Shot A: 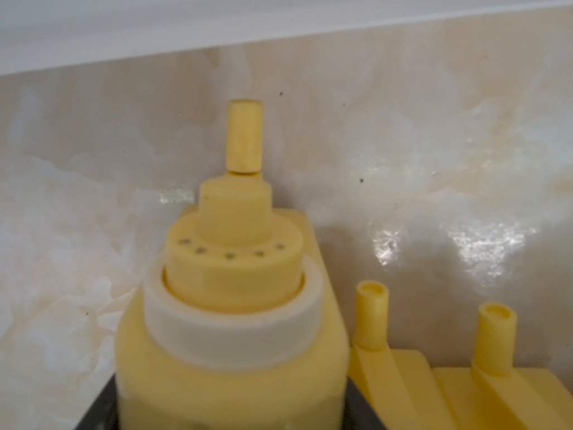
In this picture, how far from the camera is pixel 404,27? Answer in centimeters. around 12.1cm
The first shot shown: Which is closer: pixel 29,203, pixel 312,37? pixel 312,37
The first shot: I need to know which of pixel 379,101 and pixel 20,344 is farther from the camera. pixel 20,344
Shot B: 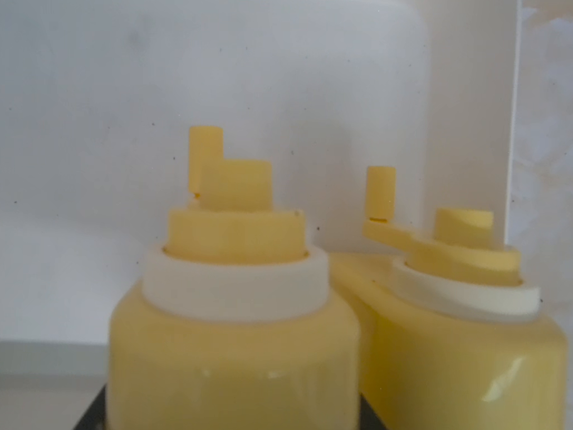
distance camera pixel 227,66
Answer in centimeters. around 15.4cm
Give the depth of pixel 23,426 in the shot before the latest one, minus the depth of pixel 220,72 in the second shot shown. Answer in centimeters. 3.4cm
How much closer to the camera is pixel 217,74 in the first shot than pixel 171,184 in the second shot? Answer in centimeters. 2.9cm
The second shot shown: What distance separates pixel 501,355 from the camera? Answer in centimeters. around 9.3cm
